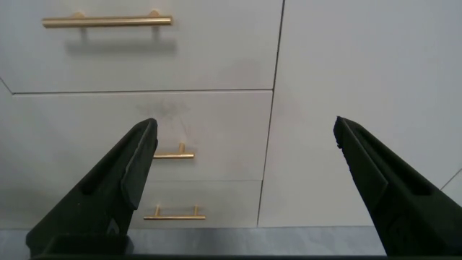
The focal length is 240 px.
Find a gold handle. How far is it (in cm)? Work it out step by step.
Pixel: (77, 21)
Edges: (42, 20), (172, 18)
Size in pixels = √((172 − 42)² + (20 − 18)²) = 130 px
Real size ≈ 13.8 cm
Depth = focal length × real size ÷ size in pixels = 240 × 13.8 ÷ 130 = 25.5 cm
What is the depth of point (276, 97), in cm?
35.2
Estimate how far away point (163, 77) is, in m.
0.325
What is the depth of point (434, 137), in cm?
41.8
